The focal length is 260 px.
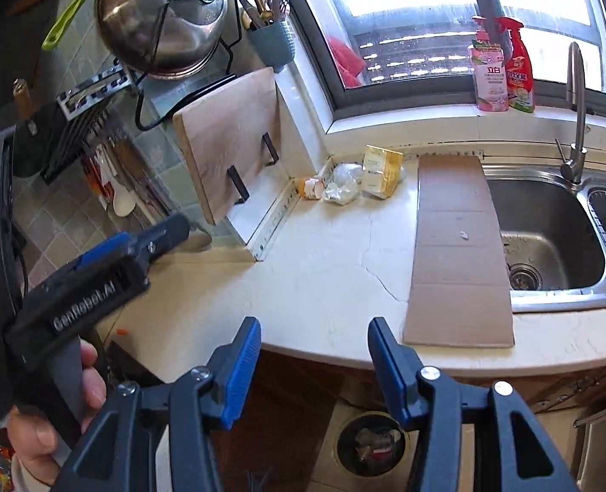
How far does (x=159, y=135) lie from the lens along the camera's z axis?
1.322 feet

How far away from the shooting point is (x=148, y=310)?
2.075ft

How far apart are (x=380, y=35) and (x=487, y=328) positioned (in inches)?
30.43

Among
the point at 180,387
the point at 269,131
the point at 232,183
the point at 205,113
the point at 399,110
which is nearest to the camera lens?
the point at 180,387

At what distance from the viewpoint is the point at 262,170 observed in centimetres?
62.2

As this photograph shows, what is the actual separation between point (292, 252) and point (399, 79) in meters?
0.604

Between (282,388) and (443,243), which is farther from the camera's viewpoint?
(282,388)

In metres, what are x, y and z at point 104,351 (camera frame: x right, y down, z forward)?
(-0.452, 0.231, 0.424)

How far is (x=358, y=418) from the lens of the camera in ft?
2.302

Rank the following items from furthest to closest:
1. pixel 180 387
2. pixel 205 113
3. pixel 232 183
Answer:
pixel 232 183, pixel 205 113, pixel 180 387

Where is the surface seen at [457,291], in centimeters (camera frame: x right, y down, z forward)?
(22.8, 6.6, 33.4)

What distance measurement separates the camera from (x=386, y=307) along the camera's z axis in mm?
377

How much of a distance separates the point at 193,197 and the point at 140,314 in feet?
1.345

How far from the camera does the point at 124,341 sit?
582mm

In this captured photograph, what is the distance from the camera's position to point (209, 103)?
34.8cm

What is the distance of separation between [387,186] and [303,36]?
534mm

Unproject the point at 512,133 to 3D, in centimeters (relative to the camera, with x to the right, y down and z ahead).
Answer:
(53.3, -29.7, 46.2)

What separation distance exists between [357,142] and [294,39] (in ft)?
1.173

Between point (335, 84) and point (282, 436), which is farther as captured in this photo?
point (335, 84)

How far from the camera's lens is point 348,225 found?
21.62 inches

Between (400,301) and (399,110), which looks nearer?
(400,301)

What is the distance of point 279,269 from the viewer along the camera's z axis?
537 mm

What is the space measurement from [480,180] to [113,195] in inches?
34.25
